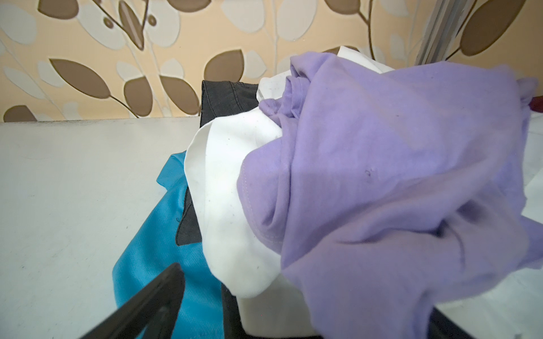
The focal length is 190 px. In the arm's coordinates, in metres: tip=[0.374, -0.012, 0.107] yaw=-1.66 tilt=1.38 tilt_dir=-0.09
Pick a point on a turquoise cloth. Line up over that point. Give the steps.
Turquoise cloth: pixel (151, 251)
Where the gripper would land: (277, 332)
Gap right in the image ≈ -0.131 m
Gap up in the image ≈ 0.064 m
Image right, in the arm's axes = (cos(yaw), sin(yaw)) = (cos(-1.66), sin(-1.66)) = (-0.089, -0.996)
Image up, in the arm's axes = (-sin(yaw), cos(yaw)) = (0.996, -0.089)
Move = gap right * image right + gap up * image up = -0.131 * (-0.089, -0.996) + 0.064 * (0.996, -0.089) = (0.075, 0.125) m
Goal = tip + move = (0.374, -0.012) + (0.075, 0.125) = (0.449, 0.113) m
Distance to move = sqrt(0.075^2 + 0.125^2) = 0.146 m
Lined up to begin with (within 0.02 m)? 0.146 >= 0.02, so no
